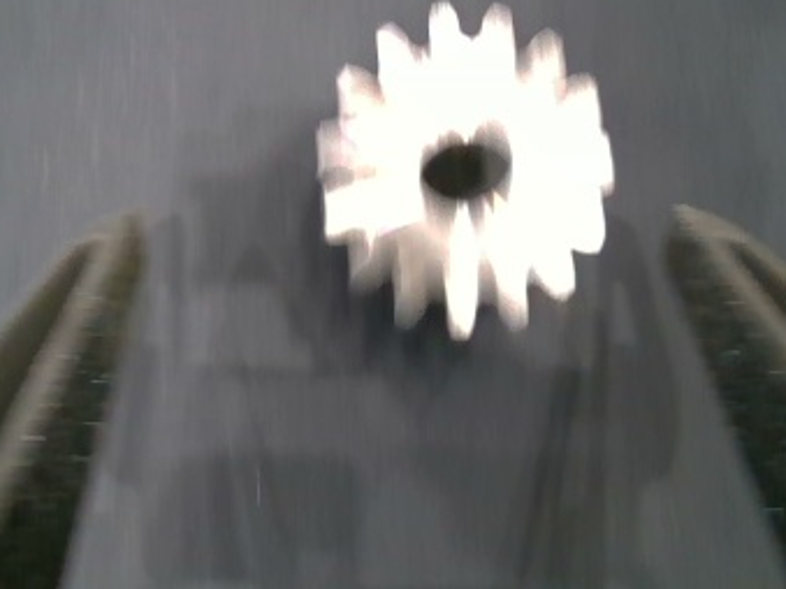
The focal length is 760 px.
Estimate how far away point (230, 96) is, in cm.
15.5
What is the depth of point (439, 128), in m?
0.133
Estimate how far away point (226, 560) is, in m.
0.166
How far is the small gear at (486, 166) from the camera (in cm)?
14.2
